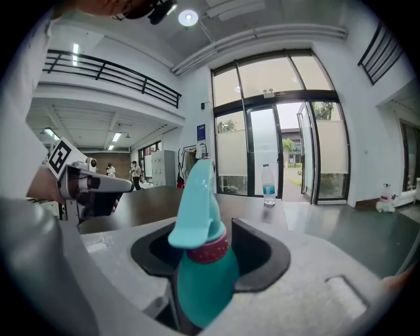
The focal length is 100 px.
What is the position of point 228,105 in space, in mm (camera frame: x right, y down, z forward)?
(483, -1783, 2473)

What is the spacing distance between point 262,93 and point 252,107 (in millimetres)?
479

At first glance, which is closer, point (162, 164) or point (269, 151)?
point (269, 151)

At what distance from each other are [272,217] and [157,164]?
358.7 cm

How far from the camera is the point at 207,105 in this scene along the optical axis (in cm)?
255.2

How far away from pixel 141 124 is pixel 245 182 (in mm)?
3944

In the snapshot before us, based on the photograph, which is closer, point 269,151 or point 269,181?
point 269,181

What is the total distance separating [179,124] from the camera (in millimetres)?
2936

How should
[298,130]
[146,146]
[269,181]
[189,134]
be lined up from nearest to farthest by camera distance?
[269,181] < [298,130] < [189,134] < [146,146]

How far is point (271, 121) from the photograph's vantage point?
2.04m

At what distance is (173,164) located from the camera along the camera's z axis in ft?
10.91

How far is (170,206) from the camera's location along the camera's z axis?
0.53m

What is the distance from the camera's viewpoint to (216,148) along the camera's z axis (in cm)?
283.9

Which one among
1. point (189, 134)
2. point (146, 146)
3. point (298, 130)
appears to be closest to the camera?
point (298, 130)

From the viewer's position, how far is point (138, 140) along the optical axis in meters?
4.46

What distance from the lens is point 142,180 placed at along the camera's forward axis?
196.88 inches

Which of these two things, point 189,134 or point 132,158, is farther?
point 132,158

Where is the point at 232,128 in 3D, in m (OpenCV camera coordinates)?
(0.579, -1.135, 2.559)

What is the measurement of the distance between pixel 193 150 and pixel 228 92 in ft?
6.73

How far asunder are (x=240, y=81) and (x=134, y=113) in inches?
115.14

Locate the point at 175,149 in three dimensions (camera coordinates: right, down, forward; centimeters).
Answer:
(-127.3, -70.0, 332.7)

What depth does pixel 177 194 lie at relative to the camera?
78.3 centimetres

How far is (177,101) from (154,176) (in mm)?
2813
